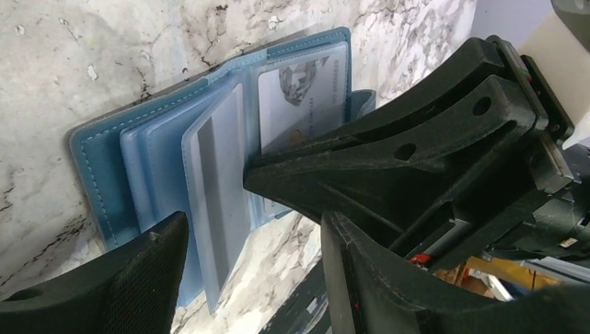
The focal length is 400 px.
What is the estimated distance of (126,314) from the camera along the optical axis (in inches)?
3.29

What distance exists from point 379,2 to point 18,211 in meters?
0.27

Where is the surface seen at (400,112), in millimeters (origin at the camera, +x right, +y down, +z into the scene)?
(47, -24, 180)

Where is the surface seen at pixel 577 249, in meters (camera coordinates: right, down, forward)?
(0.126, 0.037, 0.184)

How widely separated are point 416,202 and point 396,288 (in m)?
0.10

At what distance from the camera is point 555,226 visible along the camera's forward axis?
17.4cm

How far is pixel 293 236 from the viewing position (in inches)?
11.50

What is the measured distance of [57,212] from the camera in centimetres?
12.6

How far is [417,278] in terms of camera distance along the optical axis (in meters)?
0.09

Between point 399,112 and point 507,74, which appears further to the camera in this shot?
point 399,112

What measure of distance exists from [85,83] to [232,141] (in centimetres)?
6.7

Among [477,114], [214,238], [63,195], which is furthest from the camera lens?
[214,238]

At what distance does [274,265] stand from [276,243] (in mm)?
18

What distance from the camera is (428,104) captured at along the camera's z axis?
17.2 cm

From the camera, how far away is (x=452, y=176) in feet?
0.52

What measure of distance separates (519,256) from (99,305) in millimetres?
200

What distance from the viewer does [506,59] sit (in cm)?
16.1

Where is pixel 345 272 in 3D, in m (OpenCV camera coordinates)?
(0.013, 0.029, 0.108)

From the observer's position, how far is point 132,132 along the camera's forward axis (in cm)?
12.7

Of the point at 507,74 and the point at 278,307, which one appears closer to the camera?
the point at 507,74

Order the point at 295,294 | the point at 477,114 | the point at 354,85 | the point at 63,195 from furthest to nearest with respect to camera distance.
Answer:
the point at 295,294 > the point at 354,85 > the point at 477,114 > the point at 63,195

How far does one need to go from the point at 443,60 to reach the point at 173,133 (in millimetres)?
476

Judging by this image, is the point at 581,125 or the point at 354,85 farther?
the point at 354,85
